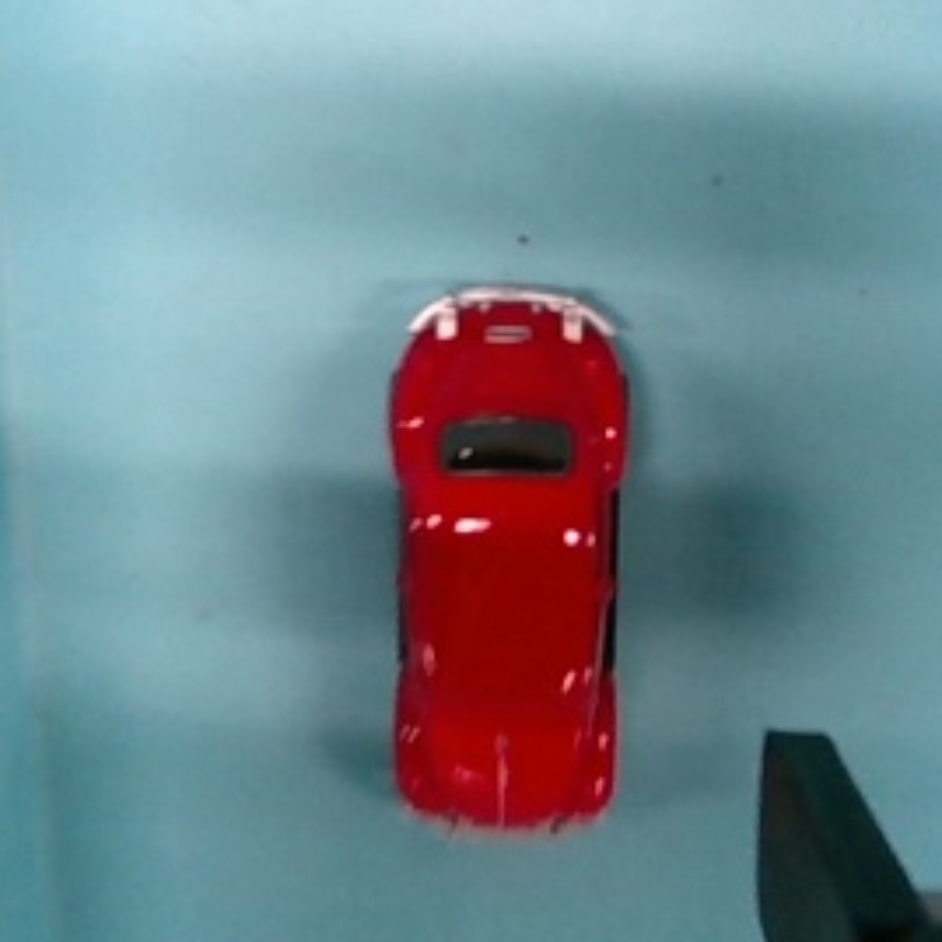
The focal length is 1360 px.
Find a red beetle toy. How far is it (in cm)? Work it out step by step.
Location: (509, 562)
Edges: (509, 292), (509, 828)
Apparent span = 828 - 292 = 536 px
Actual span ≈ 10.3 cm
Depth = focal length · actual span / apparent span = 1360 · 10.3 / 536 = 26.1 cm
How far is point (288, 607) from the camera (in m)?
0.292
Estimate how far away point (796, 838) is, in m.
0.130
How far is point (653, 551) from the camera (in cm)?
28.4
